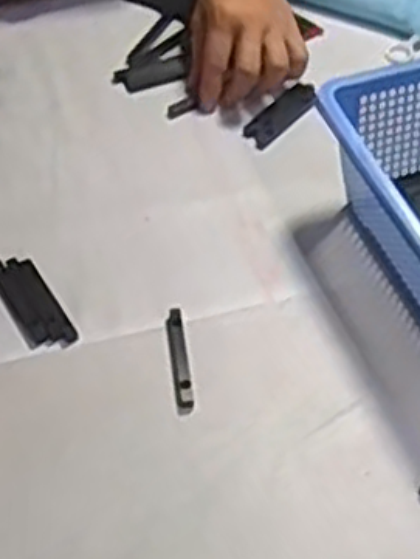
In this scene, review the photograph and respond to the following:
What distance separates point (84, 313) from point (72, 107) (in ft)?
0.77

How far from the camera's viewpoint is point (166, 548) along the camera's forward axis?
0.59 metres

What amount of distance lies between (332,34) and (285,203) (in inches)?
9.27

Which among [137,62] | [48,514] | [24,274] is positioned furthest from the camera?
[137,62]

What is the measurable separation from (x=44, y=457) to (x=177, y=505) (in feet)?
0.29

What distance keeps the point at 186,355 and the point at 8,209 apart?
18.6 centimetres

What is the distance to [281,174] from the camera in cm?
80.1

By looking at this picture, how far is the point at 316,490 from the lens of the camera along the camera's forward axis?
0.60 m

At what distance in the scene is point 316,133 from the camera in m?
0.84

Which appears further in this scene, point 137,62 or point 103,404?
point 137,62

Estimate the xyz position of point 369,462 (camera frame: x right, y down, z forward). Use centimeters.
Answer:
(9.9, 11.3, 61.8)

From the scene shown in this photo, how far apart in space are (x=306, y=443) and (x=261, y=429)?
0.098 feet

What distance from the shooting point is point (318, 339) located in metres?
0.69

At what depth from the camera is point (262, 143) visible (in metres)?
0.83

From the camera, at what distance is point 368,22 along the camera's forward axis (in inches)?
36.60

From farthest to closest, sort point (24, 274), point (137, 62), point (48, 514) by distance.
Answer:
point (137, 62), point (24, 274), point (48, 514)

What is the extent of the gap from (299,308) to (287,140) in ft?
0.60

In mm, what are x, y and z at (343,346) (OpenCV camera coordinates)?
(92, 46, 688)

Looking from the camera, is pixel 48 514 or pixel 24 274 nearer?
pixel 48 514

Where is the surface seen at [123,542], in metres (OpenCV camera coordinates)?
(-0.050, 0.154, 0.596)

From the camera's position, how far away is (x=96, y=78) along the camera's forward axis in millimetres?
877

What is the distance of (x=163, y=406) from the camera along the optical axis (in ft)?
2.13

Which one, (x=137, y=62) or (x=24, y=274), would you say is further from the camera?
(x=137, y=62)
